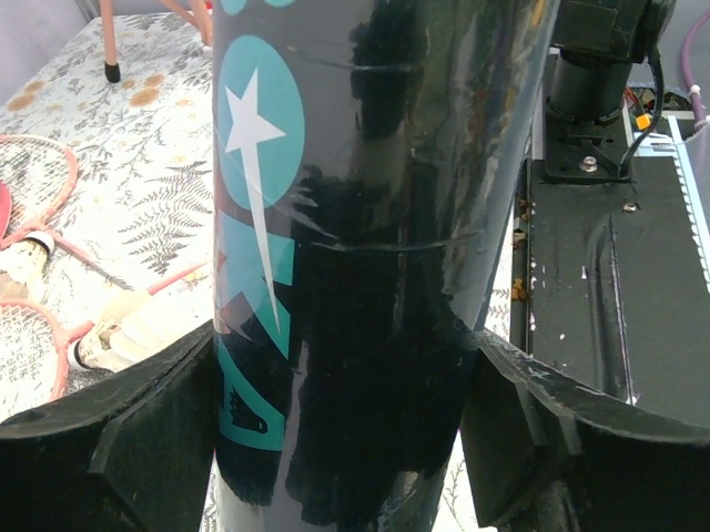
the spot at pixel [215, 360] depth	12.6 cm.
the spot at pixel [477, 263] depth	9.1 cm.
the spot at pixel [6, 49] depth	70.0 cm.
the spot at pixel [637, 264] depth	35.6 cm.
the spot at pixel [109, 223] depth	48.3 cm.
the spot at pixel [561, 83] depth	43.6 cm.
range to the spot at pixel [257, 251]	8.8 cm.
